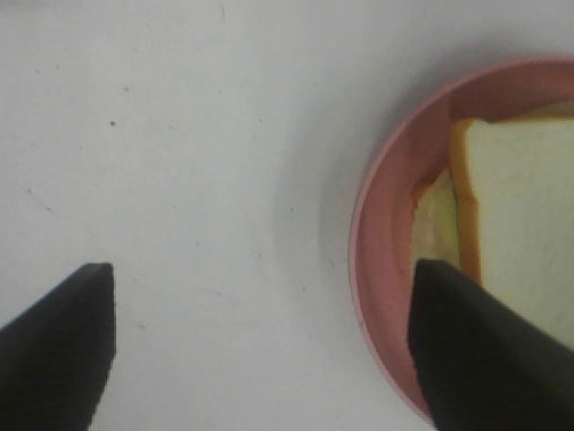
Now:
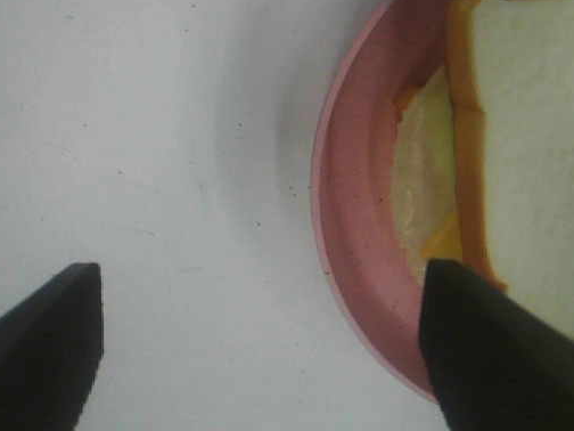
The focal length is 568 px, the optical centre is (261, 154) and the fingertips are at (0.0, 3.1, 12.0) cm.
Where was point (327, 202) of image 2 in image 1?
[360, 270]
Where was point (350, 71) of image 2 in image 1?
[379, 170]
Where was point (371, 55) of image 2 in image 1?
[394, 159]
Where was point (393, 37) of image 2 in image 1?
[410, 147]
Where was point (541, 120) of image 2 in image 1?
[519, 208]
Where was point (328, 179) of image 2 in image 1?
[361, 253]
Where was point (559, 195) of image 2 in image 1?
[537, 264]
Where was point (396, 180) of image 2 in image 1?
[414, 253]
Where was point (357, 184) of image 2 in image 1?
[383, 258]
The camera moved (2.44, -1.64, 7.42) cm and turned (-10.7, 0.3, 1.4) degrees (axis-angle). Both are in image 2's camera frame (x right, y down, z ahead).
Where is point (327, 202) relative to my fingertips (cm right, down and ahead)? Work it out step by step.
Same point in image 1: (360, 270)
Lens distortion: small
Without the rotation = (360, 270) rotated by (10.7, -0.3, -1.4) degrees = (356, 160)
Shift in y = 160 - 202 = -42 px
Pixels from centre = 160 - 154 = 6 px
Depth = (focal length · move down - pixels from centre · move ahead) / shift = (568 · (-1.64) - 6 · 7.42) / (-42) = (-931.52 - 44.52) / (-42) = -976.04 / (-42) = 23.2 cm
Right of the camera = (x - centre x) · depth / focal length = (327 - 261) · 23.2 / 568 = 2.7 cm
Down from the camera = (y - centre y) · depth / focal length = (202 - 154) · 23.2 / 568 = 2.0 cm
From the fingertips = (right, down, depth) - fingertips = (2.7, 2.0, 23.2) - (0.0, 3.1, 12.0) = (2.7, -1.1, 11.2) cm
Between the fingers? no
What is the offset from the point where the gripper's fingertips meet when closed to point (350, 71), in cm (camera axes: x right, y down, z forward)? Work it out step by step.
Same point in image 1: (379, 170)
Lens distortion: small
Without the rotation = (379, 170) rotated by (10.7, -0.3, -1.4) degrees = (376, 60)
Shift in x = 376 - 350 = 26 px
Pixels from centre = 376 - 261 = 115 px
Depth = (focal length · move right - pixels from centre · move ahead) / shift = (568 · 2.44 - 115 · 7.42) / 26 = (1385.92 - 853.3) / 26 = 532.62 / 26 = 20.5 cm
Right of the camera = (x - centre x) · depth / focal length = (350 - 261) · 20.5 / 568 = 3.2 cm
Down from the camera = (y - centre y) · depth / focal length = (71 - 154) · 20.5 / 568 = -3.0 cm
From the fingertips = (right, down, depth) - fingertips = (3.2, -3.0, 20.5) - (0.0, 3.1, 12.0) = (3.2, -6.1, 8.5) cm
Between the fingers? no
